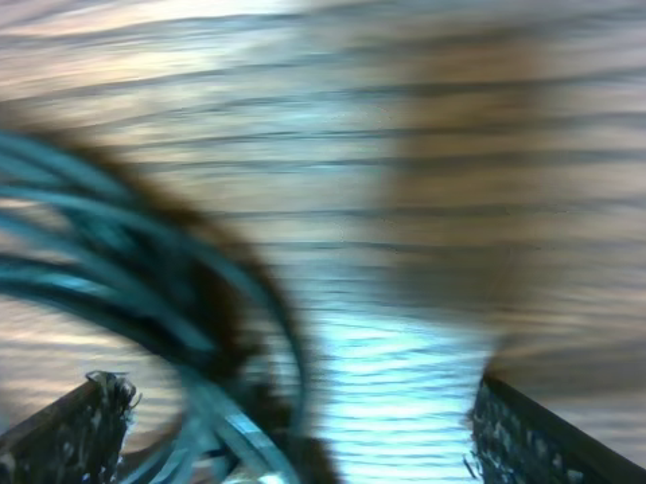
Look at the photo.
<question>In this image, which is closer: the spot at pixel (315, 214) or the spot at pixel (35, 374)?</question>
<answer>The spot at pixel (315, 214).</answer>
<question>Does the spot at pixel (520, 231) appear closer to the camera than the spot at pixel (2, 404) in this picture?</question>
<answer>Yes.</answer>
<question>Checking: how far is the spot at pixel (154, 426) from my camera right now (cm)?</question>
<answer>11.9cm.</answer>
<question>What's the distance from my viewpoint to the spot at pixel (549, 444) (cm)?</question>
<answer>6.9cm.</answer>
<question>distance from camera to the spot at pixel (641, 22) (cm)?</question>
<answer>6.8cm.</answer>
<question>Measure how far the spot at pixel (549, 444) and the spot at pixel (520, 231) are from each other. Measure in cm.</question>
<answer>3.6cm.</answer>
